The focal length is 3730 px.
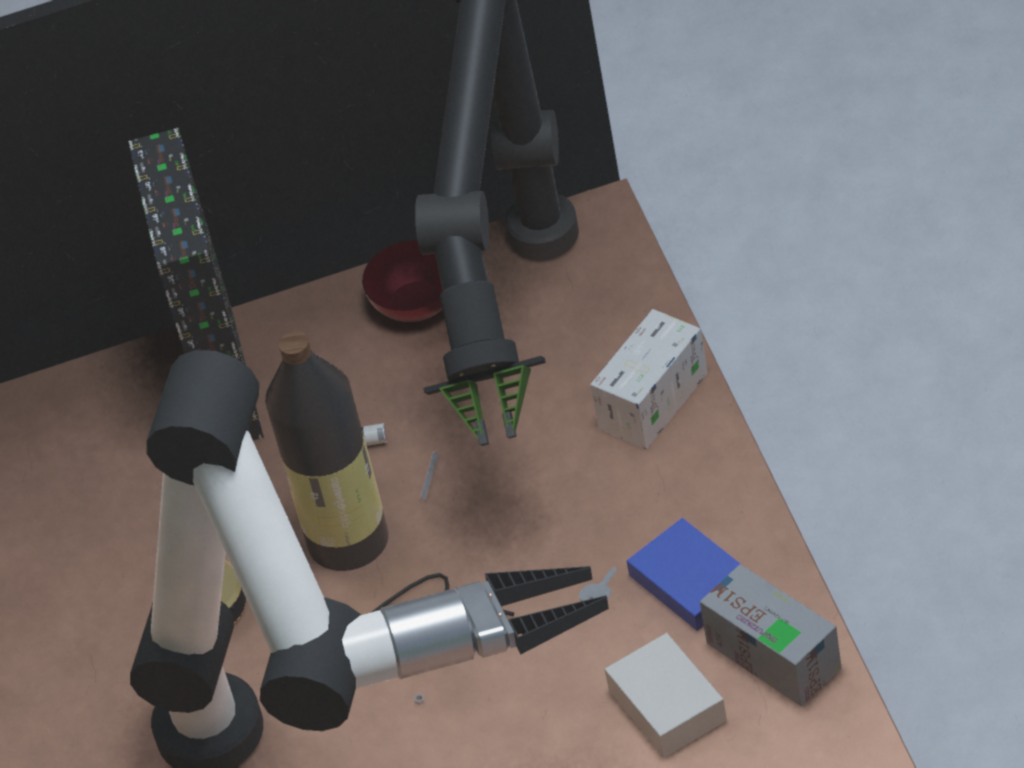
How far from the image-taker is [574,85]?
4243mm

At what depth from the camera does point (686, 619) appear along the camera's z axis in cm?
380.4

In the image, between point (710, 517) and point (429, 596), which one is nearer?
point (429, 596)

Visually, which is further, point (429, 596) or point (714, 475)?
point (714, 475)

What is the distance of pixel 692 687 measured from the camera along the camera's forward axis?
3.71 metres

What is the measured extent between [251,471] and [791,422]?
155.3cm

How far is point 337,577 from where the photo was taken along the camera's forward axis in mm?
3915

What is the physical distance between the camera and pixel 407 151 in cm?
423.6

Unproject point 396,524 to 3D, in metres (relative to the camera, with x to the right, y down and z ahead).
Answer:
(-0.122, 0.149, 3.952)

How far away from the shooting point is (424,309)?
4.09 metres

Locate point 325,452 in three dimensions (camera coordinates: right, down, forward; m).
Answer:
(-0.189, 0.069, 3.779)

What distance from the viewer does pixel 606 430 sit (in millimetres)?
3991

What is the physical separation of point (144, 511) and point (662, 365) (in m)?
0.58

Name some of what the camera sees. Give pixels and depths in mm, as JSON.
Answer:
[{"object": "bottle", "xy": [325, 458], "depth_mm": 3786}]

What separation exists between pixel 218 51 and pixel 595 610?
0.91m

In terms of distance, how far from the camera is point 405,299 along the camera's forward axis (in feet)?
13.66

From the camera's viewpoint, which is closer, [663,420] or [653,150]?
[663,420]

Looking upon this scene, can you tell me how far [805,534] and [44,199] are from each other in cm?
113.0
